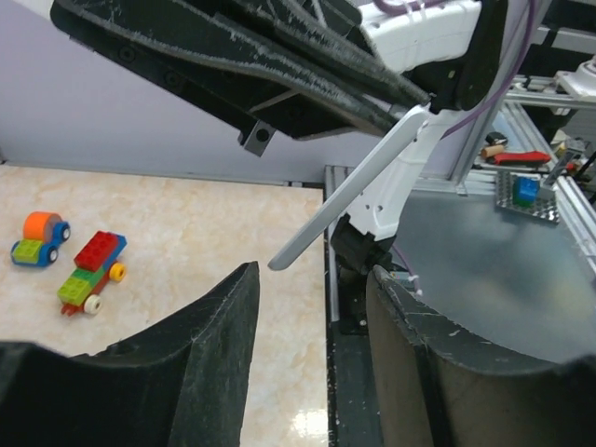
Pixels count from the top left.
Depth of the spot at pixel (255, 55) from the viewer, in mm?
Around 121 millimetres.
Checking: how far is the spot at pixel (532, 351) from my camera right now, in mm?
Around 618 millimetres.
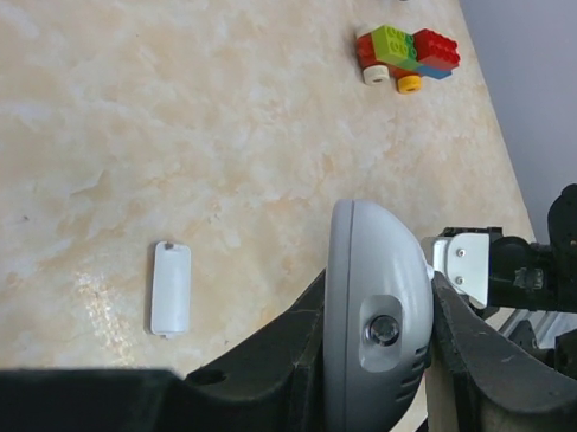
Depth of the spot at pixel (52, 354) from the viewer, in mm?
Around 307 millimetres.
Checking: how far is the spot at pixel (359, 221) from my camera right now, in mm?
Around 92 millimetres.
